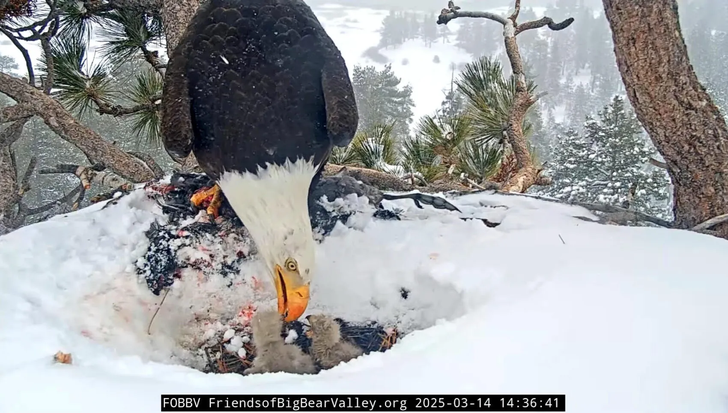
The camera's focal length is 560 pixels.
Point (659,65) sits 110 centimetres from the camera.
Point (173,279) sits 101 centimetres from the camera.
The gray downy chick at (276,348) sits 100 centimetres from the camera.
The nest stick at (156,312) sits 98 centimetres from the camera.
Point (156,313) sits 98 centimetres from the camera.
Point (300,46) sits 102 centimetres from the camera.
